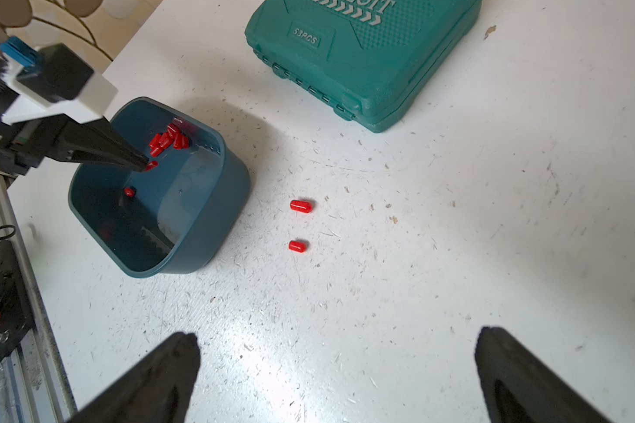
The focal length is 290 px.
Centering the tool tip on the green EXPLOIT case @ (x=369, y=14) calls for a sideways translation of 3.9 cm to the right.
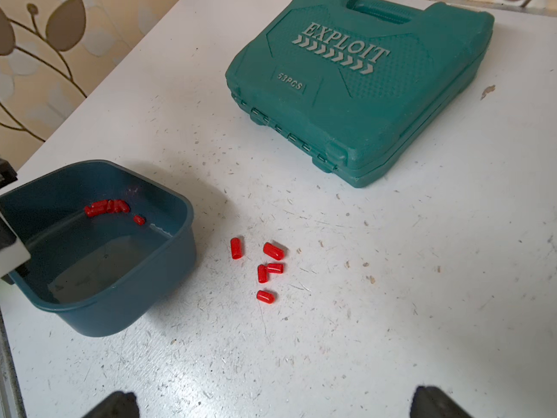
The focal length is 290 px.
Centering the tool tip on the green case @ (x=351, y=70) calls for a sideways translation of 8.3 cm to the right.
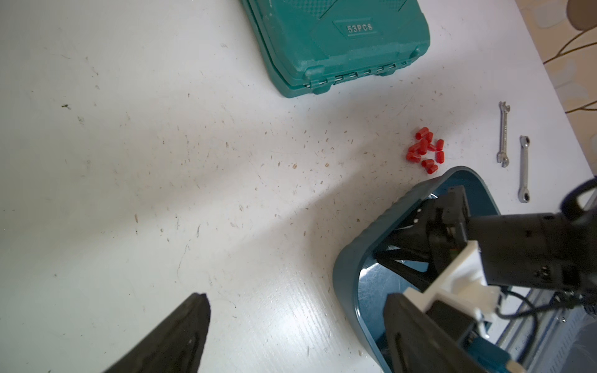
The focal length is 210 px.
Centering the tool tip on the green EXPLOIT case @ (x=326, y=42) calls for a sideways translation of 3.3 cm to the right.
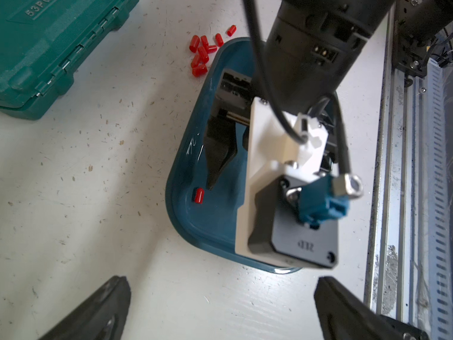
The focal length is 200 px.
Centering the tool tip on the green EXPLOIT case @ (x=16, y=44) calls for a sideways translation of 20.6 cm to the left.
